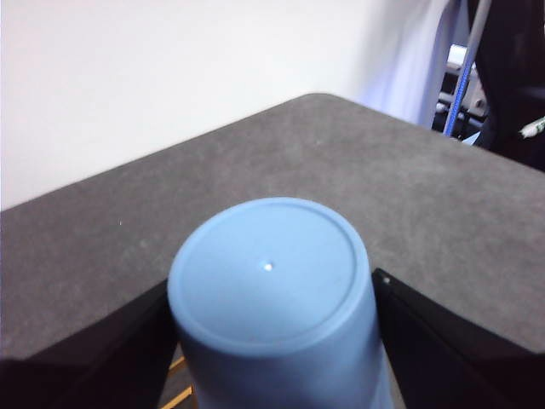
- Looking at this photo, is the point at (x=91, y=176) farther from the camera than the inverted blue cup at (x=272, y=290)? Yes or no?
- Yes
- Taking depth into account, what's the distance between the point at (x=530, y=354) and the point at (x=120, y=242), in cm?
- Approximately 48.5 cm
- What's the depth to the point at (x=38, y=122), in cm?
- Approximately 52.1 cm
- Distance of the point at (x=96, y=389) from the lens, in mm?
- Approximately 78 mm
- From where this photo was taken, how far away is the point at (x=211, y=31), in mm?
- Approximately 637 mm
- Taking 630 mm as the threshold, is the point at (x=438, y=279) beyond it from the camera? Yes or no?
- No
